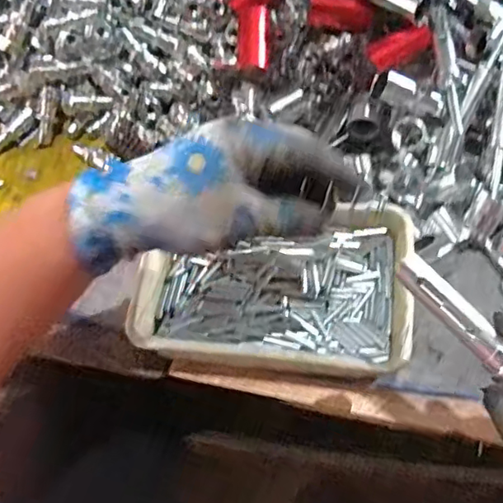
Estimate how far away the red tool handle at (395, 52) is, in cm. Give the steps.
Opposite edges: (368, 60), (432, 33)
Real size ≈ 6.2 cm
Apparent size = √((432 − 368)² + (60 − 33)²) = 69 px
Focal length ≈ 560 px
Distance from the camera = focal length × real size / apparent size = 560 × 6.2 / 69 = 50.3 cm
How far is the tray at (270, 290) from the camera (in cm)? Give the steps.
Opposite edges: (130, 299), (414, 299)
Real size ≈ 22.1 cm
Apparent size = 414 − 130 = 284 px
Distance from the camera = focal length × real size / apparent size = 560 × 22.1 / 284 = 43.6 cm
